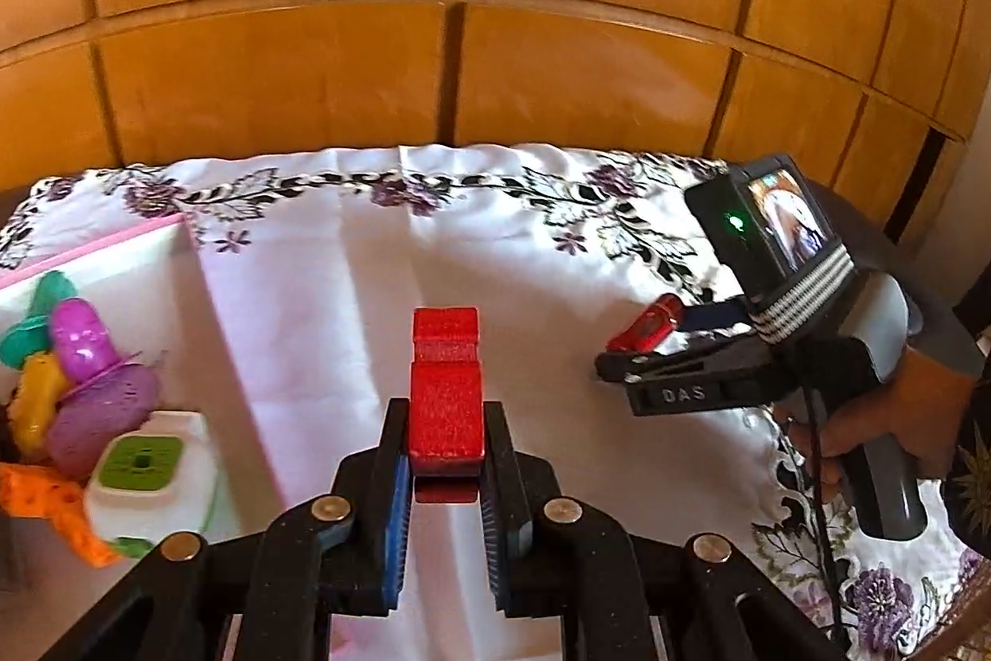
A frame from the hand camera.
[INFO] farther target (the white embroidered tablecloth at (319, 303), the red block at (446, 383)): white embroidered tablecloth
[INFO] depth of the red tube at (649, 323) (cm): 28.9
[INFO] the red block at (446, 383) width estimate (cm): 1.5
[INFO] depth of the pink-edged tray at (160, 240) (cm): 31.0
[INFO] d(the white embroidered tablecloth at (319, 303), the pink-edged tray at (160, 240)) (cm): 13.3
